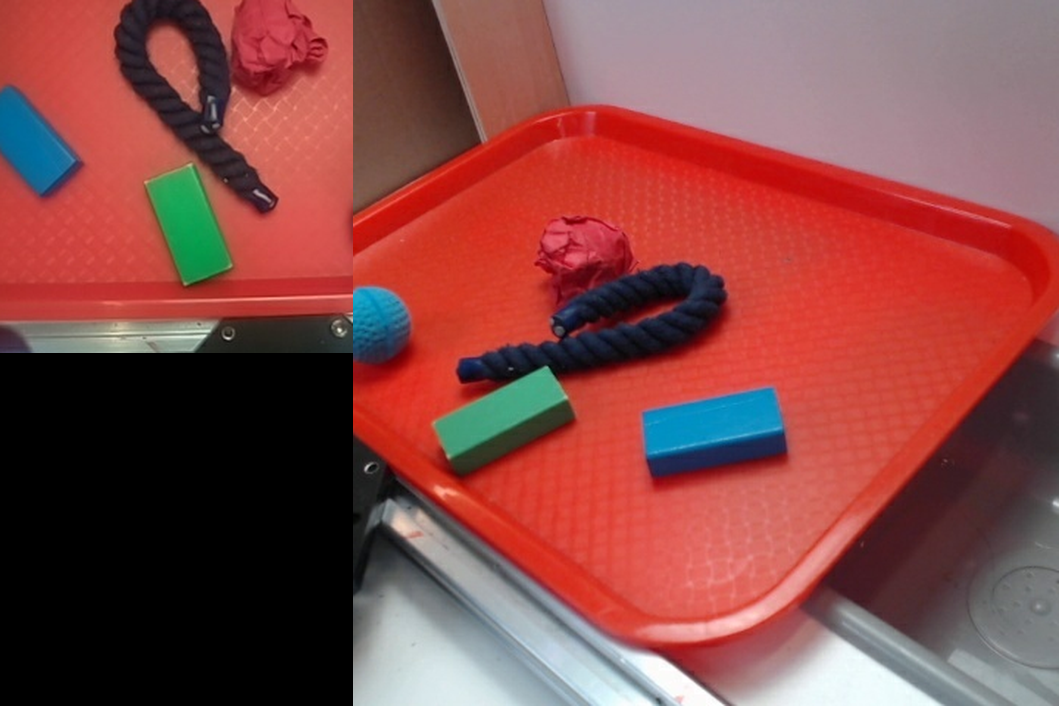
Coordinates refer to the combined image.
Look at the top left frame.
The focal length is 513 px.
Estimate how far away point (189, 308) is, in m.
0.272
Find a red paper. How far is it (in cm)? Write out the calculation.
Position in the image: (274, 40)
Edges: (232, 69), (303, 14)
Span in pixels = √((303 - 232)² + (69 - 14)²) = 90 px
Actual span ≈ 5.1 cm
Depth = focal length × actual span / span in pixels = 513 × 5.1 / 90 = 29.1 cm
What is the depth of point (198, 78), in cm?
29.2
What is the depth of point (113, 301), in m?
0.271
